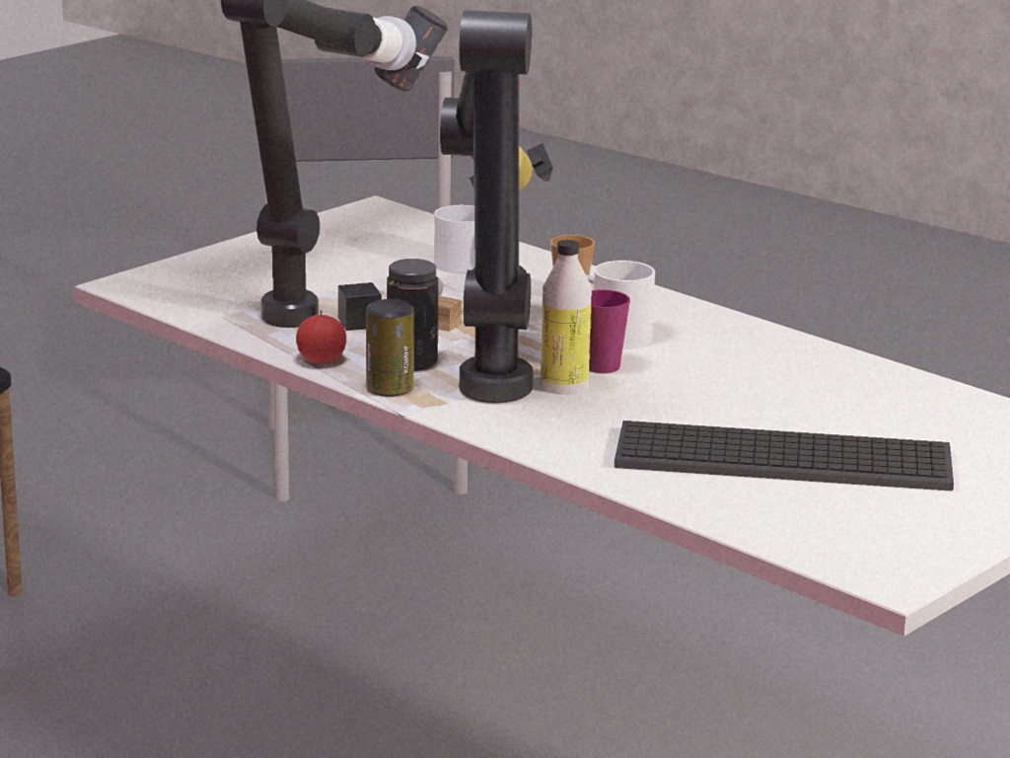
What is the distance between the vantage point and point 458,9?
25.606ft

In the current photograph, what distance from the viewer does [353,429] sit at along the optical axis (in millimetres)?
5552

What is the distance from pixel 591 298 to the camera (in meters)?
3.492

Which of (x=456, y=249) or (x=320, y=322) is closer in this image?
(x=320, y=322)

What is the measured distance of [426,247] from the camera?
396.9 centimetres

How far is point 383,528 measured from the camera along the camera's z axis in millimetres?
5082

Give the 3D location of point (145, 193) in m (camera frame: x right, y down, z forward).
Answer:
(-1.040, -0.535, 7.106)

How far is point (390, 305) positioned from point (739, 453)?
0.532 m

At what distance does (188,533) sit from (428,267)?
5.767ft

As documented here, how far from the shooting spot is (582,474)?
3.161m

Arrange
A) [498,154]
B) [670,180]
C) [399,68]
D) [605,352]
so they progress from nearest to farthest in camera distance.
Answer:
1. [498,154]
2. [605,352]
3. [399,68]
4. [670,180]

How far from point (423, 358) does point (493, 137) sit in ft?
1.317

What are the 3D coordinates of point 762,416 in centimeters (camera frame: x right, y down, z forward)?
(35.2, 5.0, 334.9)

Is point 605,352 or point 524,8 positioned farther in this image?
point 524,8

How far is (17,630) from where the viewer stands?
4647 millimetres

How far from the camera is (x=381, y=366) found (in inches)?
132.55

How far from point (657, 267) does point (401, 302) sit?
3.264 metres
